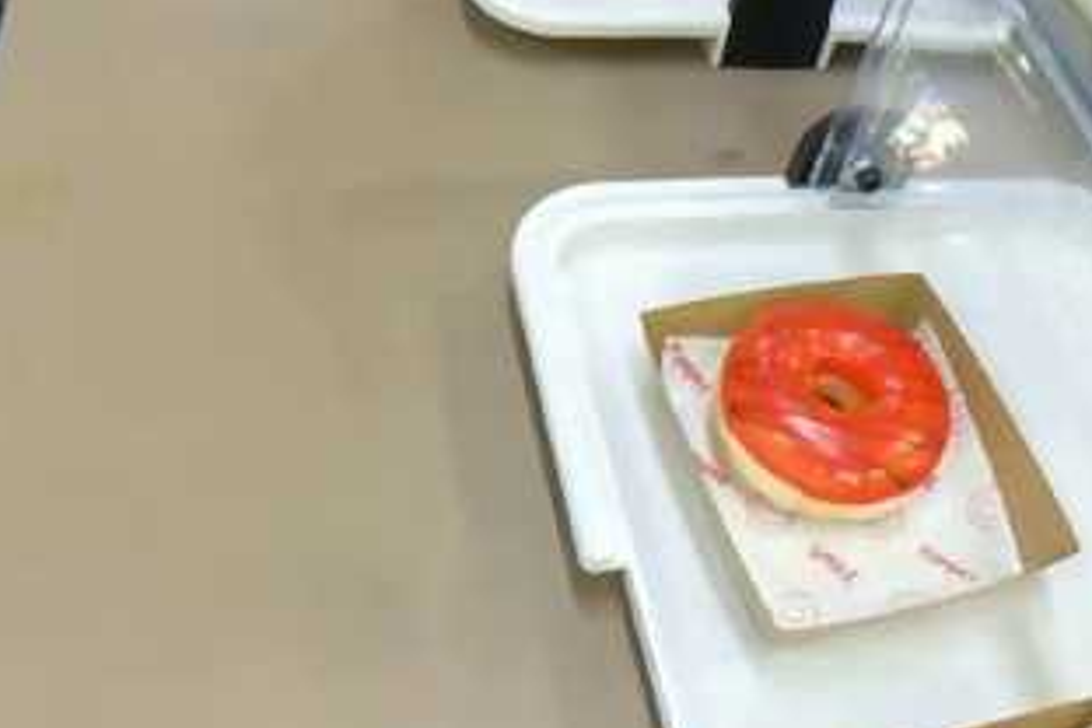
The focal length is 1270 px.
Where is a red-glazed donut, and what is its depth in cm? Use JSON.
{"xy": [831, 397], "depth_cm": 47.7}
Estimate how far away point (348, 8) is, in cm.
60.2
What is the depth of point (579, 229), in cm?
50.8
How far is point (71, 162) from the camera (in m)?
0.51
